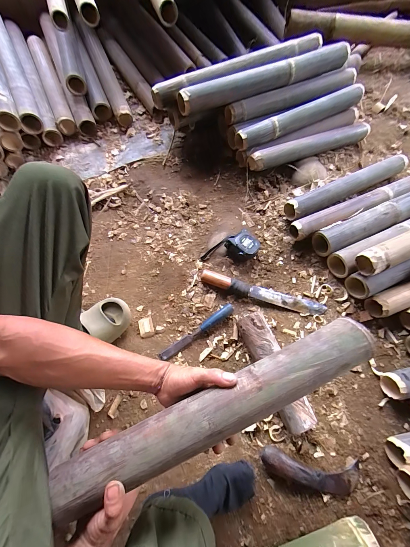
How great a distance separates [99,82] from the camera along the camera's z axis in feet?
2.901

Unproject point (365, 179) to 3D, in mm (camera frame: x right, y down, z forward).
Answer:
(509, -294, 782)

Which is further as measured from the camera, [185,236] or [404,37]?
[404,37]

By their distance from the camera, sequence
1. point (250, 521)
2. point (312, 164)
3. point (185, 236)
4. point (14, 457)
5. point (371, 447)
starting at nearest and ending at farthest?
point (14, 457)
point (250, 521)
point (371, 447)
point (185, 236)
point (312, 164)

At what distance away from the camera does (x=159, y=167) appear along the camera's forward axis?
0.819 m

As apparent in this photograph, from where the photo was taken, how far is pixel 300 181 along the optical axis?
80.9cm

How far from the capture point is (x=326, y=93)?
0.837 m

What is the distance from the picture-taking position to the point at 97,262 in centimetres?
70.4

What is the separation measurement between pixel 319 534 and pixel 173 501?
0.307 meters

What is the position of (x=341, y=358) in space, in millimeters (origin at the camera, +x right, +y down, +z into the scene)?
(187, 119, 320)

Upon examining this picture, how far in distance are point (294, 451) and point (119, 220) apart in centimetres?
77.9

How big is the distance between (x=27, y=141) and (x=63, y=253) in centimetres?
69.1

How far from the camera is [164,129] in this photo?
90.6cm

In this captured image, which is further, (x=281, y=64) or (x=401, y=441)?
(x=281, y=64)

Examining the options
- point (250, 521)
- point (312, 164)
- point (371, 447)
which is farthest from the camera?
point (312, 164)

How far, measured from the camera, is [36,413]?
0.345 metres

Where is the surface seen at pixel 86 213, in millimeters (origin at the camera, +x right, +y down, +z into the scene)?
(-189, -92, 386)

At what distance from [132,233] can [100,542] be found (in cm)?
66.1

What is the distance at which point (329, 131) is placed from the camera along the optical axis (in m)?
0.841

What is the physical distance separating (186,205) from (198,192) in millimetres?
66

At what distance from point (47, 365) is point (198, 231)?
54.4 centimetres

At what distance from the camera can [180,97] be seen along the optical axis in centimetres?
72.9

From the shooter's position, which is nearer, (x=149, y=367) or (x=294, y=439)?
(x=149, y=367)
